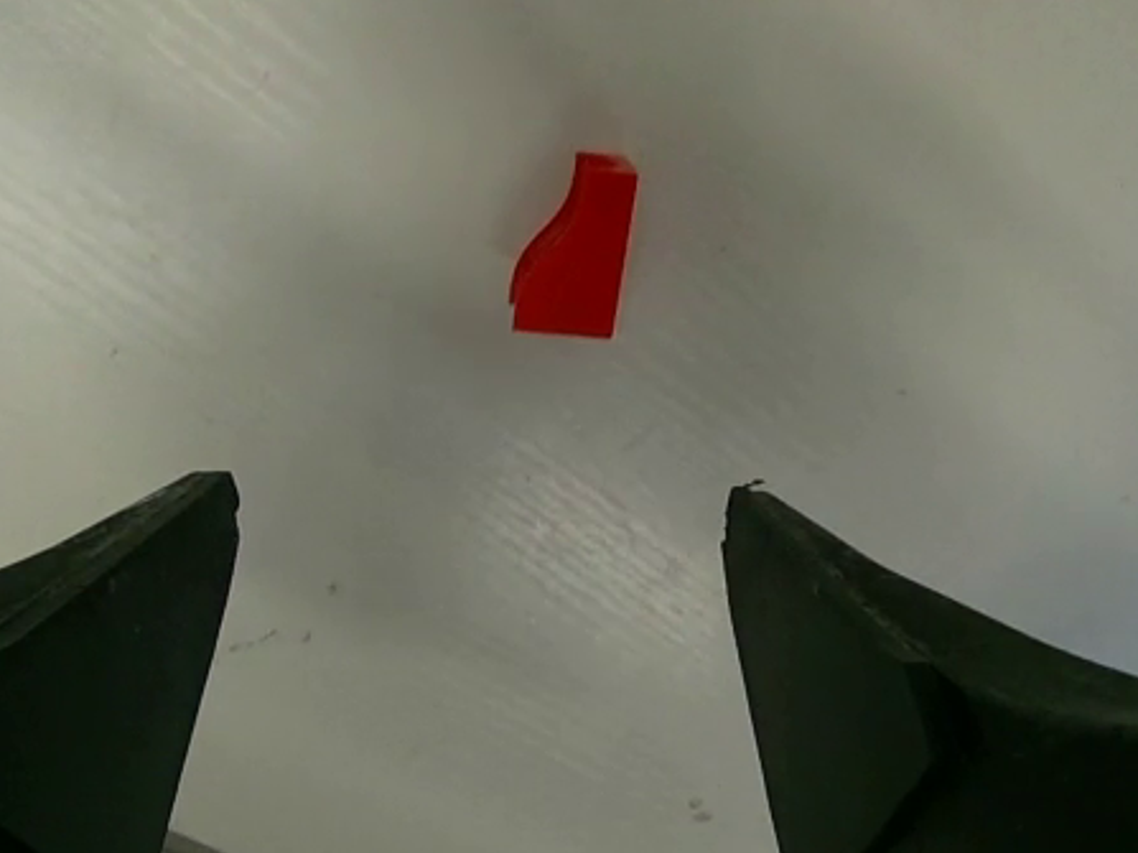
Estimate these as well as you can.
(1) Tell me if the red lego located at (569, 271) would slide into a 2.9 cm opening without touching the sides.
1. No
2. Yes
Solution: 2. Yes
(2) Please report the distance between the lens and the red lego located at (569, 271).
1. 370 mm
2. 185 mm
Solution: 2. 185 mm
